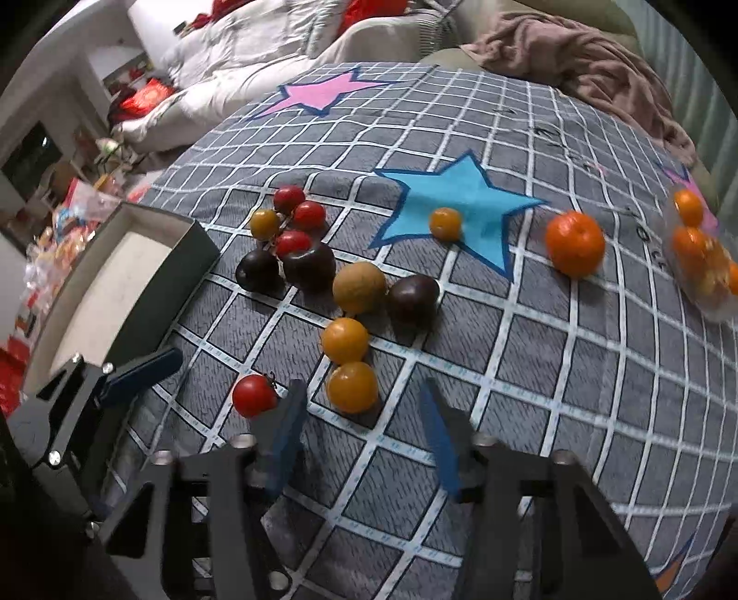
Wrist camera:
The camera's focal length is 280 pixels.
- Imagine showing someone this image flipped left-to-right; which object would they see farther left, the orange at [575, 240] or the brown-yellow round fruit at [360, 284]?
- the orange
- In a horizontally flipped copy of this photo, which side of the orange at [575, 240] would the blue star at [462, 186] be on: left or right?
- right
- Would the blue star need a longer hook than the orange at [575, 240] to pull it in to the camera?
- yes
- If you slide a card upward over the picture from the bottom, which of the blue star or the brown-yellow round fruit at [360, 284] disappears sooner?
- the brown-yellow round fruit
